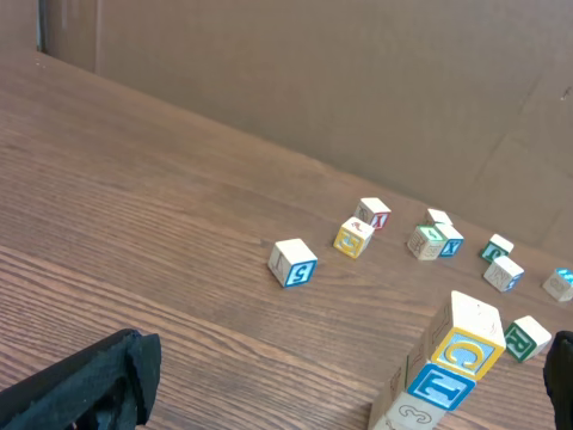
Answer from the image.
Input: Sideways move to line up with the pale wooden cube near [373, 213], please. (Unit: cm)
Output: Right 4.2 cm.
Input: Lateral shift needed to align the end effector with the pale J-printed cube near [293, 262]? (Unit: cm)
Output: Left 3.9 cm.
Input: Give the depth of the pale J-printed cube near [293, 262] relative to the camera. (Unit: cm)
Output: 33.9 cm.
Input: Measured only along the gripper's pointing direction, how far away from the fingertips is the pale wooden cube near [373, 213]? (Unit: cm)
Output: 35.8 cm.
